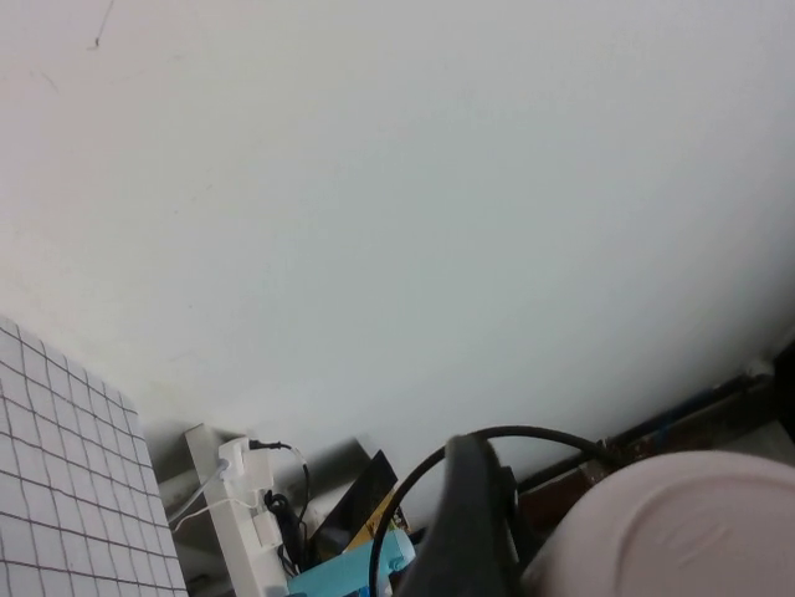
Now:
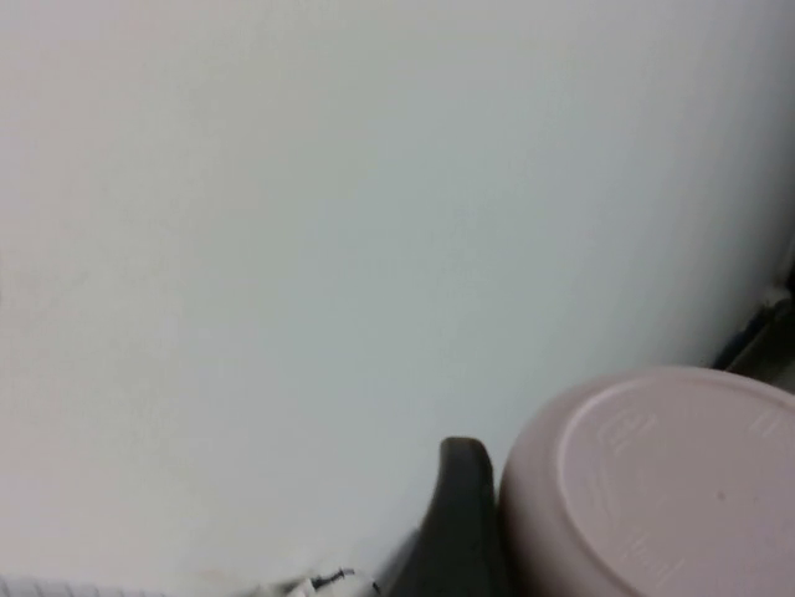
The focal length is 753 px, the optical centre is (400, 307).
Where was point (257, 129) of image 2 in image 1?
out of view
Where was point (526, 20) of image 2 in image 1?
out of view
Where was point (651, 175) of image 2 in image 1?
[713, 204]
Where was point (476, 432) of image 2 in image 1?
[446, 373]
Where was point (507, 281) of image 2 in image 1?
[542, 244]
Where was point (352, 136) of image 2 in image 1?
[478, 34]
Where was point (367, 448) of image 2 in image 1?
[348, 343]
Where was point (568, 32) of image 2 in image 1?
[712, 27]
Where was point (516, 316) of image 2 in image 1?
[533, 281]
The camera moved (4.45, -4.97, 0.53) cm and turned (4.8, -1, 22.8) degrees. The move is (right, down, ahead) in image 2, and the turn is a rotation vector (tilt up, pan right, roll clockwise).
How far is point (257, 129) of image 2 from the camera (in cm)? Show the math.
Same point in image 1: out of view, so can't triangulate
Depth by eye ~ 71.6 cm
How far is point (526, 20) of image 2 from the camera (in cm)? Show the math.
Same point in image 1: out of view, so can't triangulate
Depth by eye ~ 92.7 cm
